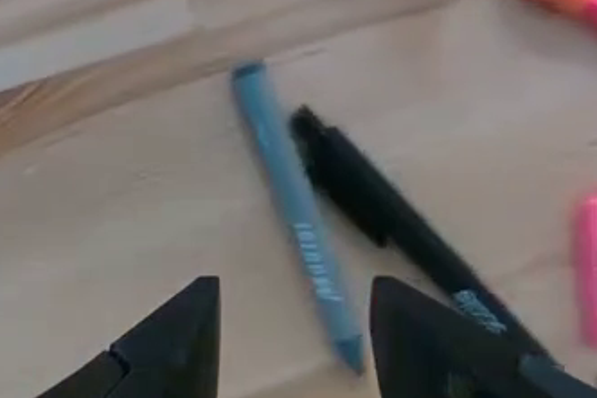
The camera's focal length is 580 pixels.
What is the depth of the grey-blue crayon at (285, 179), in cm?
15.7
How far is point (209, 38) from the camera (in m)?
0.135
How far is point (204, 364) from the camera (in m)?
0.082
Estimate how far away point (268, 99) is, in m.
0.140
